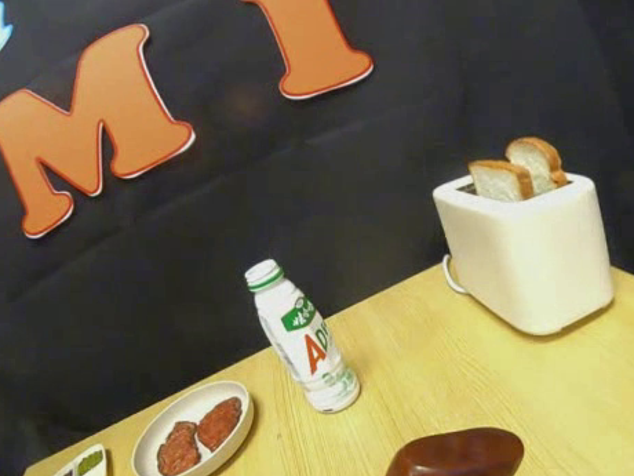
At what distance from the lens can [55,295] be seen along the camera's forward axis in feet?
2.39

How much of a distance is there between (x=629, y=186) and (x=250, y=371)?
2.630 feet

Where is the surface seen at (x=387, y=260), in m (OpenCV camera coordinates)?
(0.128, 0.045, 0.791)

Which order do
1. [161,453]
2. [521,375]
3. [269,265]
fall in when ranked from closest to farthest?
[521,375], [269,265], [161,453]

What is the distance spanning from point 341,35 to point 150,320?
65.2 centimetres

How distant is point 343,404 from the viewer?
430mm

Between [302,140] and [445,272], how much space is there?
1.112 feet

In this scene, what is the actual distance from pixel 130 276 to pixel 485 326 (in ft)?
1.97

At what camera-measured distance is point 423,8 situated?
69.1cm

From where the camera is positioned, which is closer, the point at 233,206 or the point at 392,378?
the point at 392,378

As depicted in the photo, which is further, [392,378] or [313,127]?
[313,127]

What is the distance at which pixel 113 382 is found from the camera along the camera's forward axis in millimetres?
778

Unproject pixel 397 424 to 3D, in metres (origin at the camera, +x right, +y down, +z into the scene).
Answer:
(0.071, 0.193, 0.367)

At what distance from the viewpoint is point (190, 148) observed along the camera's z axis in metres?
0.70

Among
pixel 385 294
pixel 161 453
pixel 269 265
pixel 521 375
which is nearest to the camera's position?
pixel 521 375

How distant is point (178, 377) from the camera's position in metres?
0.79

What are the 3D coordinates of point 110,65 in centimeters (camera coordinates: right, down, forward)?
(-36.3, -34.9, 64.8)

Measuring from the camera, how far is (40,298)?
28.58 inches

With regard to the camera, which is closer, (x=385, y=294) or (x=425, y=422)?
(x=425, y=422)

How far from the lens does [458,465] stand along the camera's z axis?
0.08m

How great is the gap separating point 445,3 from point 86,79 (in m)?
0.64

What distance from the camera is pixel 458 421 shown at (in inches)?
13.06

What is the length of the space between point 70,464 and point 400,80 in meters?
0.93
